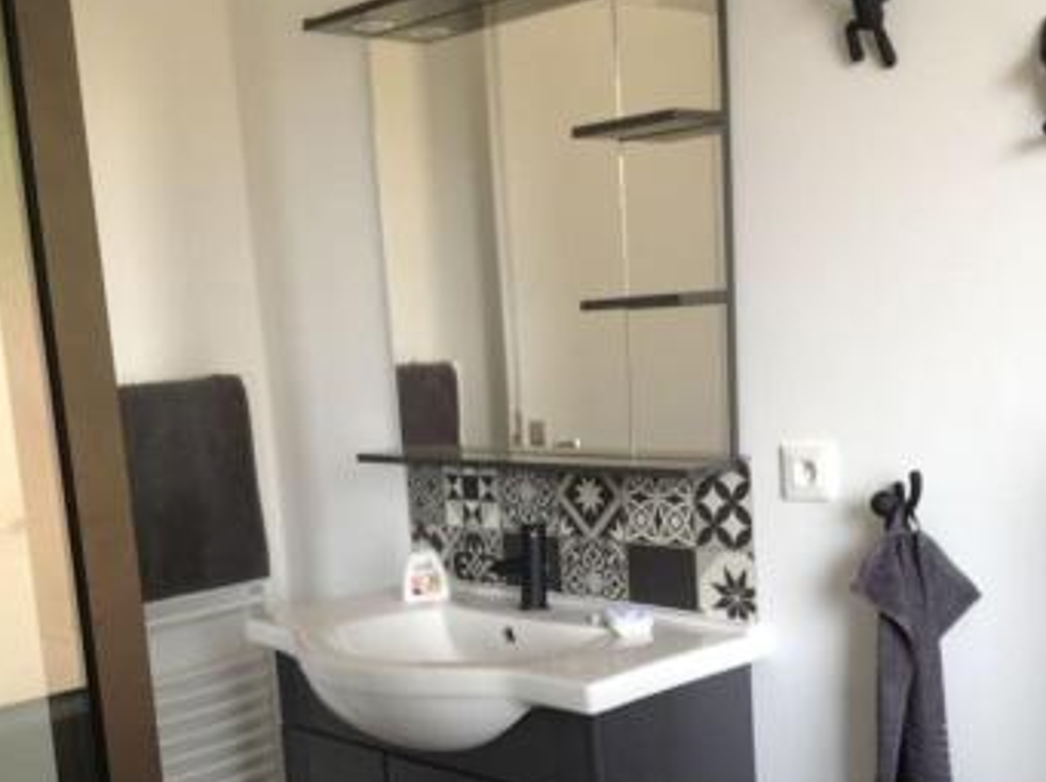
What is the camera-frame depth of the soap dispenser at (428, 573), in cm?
266.8
